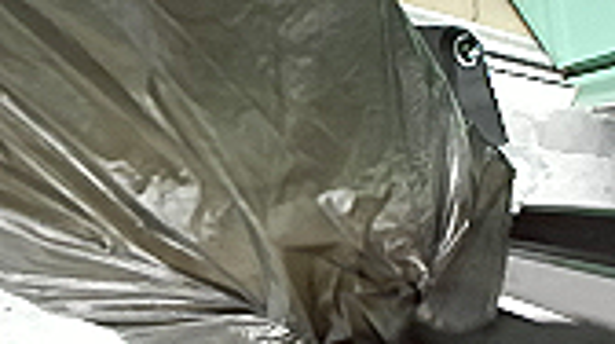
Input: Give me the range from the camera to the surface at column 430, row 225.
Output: 14 centimeters
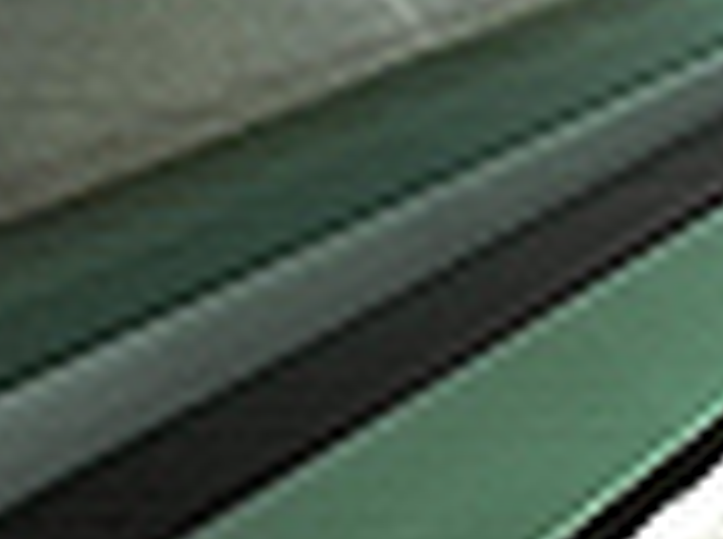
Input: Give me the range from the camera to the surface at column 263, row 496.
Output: 15 centimeters
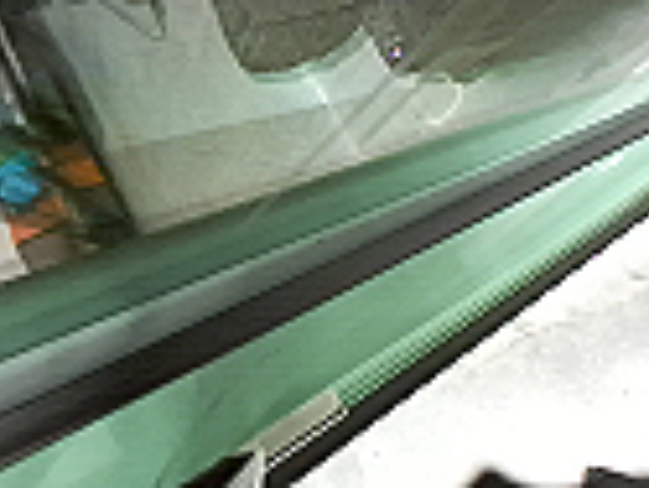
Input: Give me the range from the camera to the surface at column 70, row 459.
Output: 18 centimeters
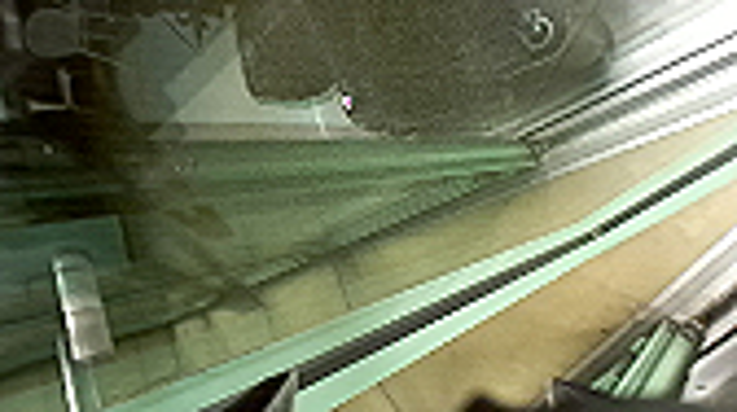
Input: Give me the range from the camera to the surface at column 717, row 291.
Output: 79 centimeters
